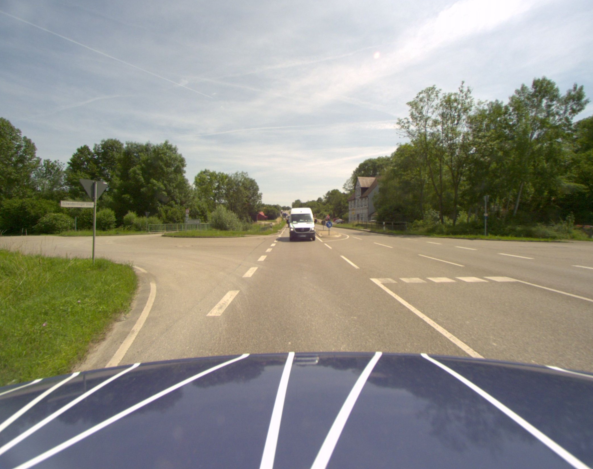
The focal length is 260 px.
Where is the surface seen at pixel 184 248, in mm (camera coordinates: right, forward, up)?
(-7002, 15954, -849)

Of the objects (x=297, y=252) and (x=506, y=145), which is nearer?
(x=297, y=252)

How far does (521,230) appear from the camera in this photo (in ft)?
74.6

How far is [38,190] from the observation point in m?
46.0

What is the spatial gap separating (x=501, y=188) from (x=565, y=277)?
23.8 m

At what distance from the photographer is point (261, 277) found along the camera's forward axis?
784 centimetres

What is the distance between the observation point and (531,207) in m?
34.1

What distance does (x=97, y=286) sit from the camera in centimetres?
611

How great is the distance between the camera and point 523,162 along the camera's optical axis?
23.8 metres

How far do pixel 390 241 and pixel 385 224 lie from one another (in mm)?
11696

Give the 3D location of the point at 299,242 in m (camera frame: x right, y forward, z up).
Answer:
(0.14, 19.08, -0.57)

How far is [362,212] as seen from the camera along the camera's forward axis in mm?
72796

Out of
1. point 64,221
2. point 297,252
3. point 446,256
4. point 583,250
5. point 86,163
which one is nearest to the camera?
point 446,256

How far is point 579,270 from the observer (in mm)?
8467

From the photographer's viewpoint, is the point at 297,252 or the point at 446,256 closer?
the point at 446,256

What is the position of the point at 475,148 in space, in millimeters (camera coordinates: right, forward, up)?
(17556, 25281, 8480)

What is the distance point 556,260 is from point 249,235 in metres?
22.5

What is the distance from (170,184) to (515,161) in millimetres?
43127

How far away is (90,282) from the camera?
6.54 metres

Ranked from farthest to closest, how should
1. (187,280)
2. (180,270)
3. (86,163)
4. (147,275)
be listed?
(86,163) → (180,270) → (147,275) → (187,280)

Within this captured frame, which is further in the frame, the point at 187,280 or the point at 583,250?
the point at 583,250

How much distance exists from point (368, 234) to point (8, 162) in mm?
66560

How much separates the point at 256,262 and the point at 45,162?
2751 inches
